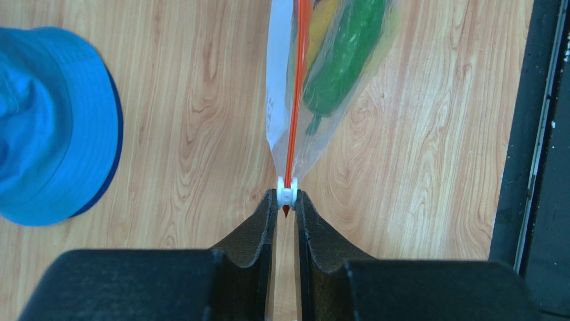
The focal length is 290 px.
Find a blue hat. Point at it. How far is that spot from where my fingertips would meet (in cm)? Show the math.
Where the fingertips would meet: pixel (287, 200), depth ≈ 14.9 cm
Blue hat: pixel (60, 105), depth ≈ 33.1 cm
Ahead = object depth − fingertip depth = 33.1 − 14.9 = 18.2 cm
Right of the fingertips ≈ -26.4 cm
Down from the fingertips ≈ -8.6 cm
Total distance = √(ahead² + right² + down²) = √(18.2² + (-26.4)² + (-8.6)²) = 33.2 cm
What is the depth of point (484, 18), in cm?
32.2
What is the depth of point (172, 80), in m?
0.37
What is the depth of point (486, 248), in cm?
32.5
